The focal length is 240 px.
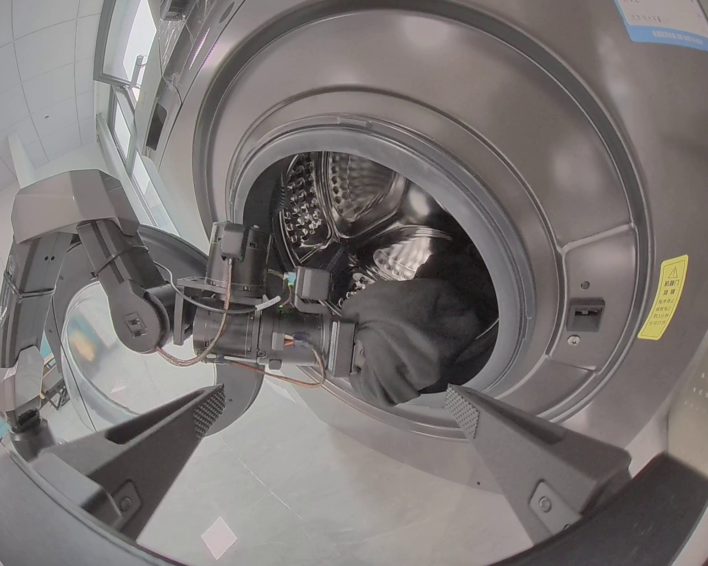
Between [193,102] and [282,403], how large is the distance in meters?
0.838

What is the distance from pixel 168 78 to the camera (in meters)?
0.147

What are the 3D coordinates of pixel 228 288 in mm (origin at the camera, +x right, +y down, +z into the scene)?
(-104, 6, 182)

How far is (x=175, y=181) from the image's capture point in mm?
281

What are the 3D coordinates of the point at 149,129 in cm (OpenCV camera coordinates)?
(-27.3, -20.8, 21.3)

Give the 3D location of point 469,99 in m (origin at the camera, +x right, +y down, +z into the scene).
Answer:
(0.056, -0.084, 0.088)

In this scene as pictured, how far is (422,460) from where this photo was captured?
1.280ft

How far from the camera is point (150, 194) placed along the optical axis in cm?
208.6

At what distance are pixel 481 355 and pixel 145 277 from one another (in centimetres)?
33.8

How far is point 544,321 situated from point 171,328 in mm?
279

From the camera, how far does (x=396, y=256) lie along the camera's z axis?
528 millimetres

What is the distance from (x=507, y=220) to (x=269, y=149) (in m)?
0.171

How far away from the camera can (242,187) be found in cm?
20.4

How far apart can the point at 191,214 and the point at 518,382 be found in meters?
0.456

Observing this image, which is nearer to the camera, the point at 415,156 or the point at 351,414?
the point at 415,156

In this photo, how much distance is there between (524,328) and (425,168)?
120 mm

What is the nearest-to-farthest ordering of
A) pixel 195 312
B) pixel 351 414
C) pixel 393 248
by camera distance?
pixel 195 312 → pixel 351 414 → pixel 393 248

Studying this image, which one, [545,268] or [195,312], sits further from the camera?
[195,312]

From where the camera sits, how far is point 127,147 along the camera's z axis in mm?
1832

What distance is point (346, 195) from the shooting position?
518 millimetres

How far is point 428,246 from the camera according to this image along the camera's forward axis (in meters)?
0.465

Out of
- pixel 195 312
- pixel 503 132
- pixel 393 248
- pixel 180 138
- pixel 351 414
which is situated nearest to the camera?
pixel 503 132

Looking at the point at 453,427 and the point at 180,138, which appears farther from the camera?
the point at 453,427
